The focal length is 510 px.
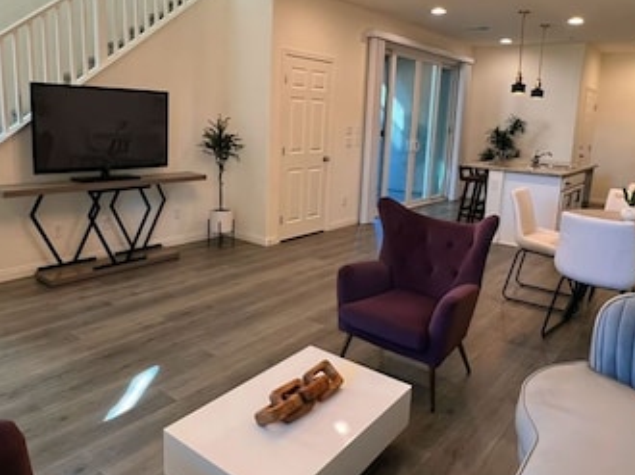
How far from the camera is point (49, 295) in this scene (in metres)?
3.98

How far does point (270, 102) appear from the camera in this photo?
5267 mm

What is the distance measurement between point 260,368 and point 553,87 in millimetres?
7322

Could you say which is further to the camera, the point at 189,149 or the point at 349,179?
the point at 349,179

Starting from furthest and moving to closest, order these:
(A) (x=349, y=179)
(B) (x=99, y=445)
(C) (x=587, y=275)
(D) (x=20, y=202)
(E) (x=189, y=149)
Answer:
(A) (x=349, y=179) → (E) (x=189, y=149) → (D) (x=20, y=202) → (C) (x=587, y=275) → (B) (x=99, y=445)

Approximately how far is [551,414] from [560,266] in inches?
77.9

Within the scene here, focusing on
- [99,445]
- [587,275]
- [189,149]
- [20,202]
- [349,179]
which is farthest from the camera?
[349,179]

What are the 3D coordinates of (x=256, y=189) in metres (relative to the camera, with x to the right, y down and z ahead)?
(-0.67, -0.55, 5.61)

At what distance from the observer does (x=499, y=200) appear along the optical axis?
6.07 meters

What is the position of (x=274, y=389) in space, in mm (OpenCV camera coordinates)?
(-176, 616, 2138)

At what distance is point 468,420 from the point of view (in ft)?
8.52

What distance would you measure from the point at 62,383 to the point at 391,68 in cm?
566

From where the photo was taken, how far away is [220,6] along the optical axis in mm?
5358

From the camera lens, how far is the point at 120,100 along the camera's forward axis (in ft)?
14.5

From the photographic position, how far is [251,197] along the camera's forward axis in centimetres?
568

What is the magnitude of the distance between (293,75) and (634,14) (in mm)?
3978

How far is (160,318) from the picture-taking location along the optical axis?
11.9 ft

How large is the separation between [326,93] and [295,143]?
30.6 inches

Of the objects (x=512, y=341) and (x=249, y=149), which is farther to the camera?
(x=249, y=149)

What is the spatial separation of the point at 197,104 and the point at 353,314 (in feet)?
11.4

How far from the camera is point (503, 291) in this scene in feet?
14.6

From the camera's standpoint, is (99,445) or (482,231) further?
(482,231)

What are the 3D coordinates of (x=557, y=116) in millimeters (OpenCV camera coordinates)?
(3917, -2004, 8122)
